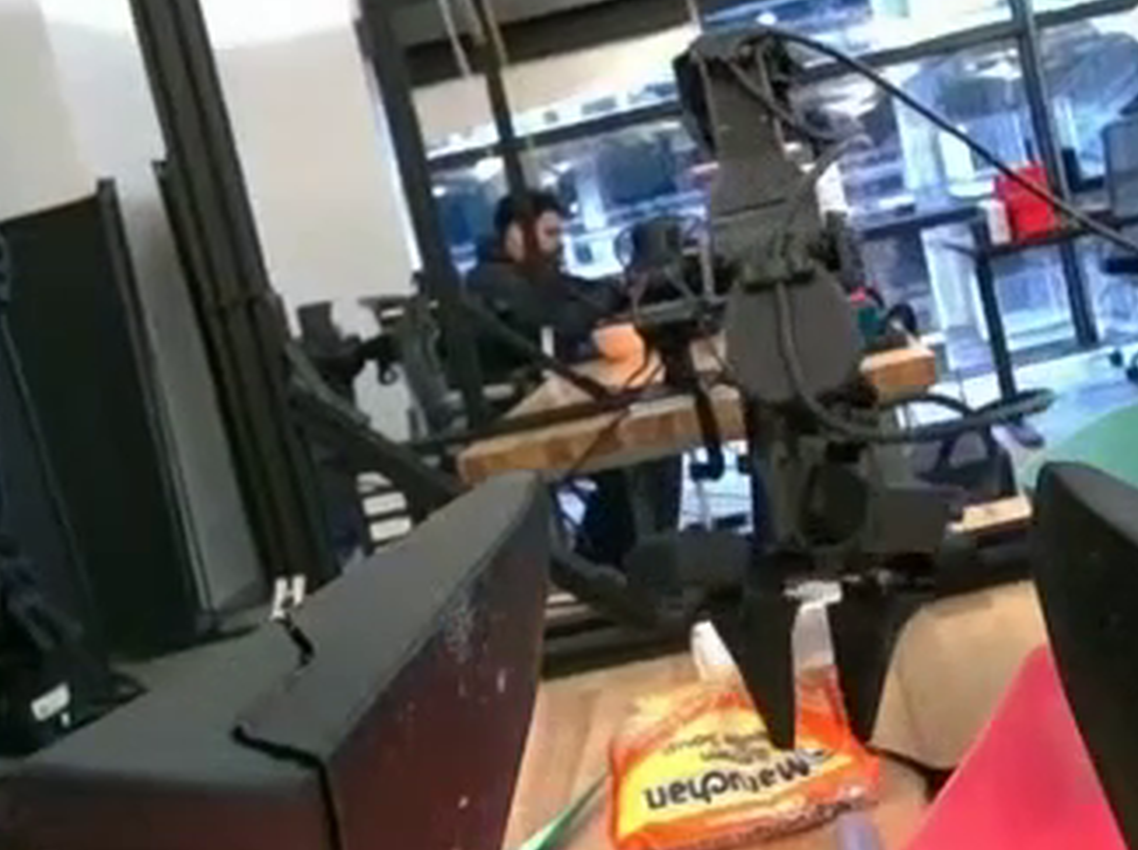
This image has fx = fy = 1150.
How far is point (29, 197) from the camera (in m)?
3.464
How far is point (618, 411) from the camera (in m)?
1.903
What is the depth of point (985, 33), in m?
4.172
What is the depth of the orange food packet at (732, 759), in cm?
56.5
